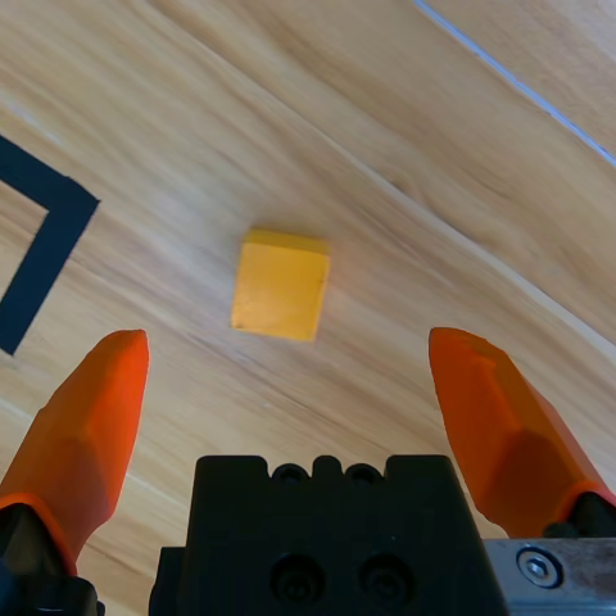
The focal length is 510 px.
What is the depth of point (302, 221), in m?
0.248
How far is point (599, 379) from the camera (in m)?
0.268
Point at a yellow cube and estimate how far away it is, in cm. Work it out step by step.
Position in the image: (281, 284)
Opposite edges: (236, 277), (324, 291)
Size in pixels = √((324 − 236)² + (291 − 277)²) = 89 px
True size ≈ 3.8 cm
Depth = focal length × true size ÷ size in pixels = 510 × 3.8 ÷ 89 = 21.8 cm
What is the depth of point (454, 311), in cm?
25.9
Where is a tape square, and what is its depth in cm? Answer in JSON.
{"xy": [4, 146], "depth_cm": 24.2}
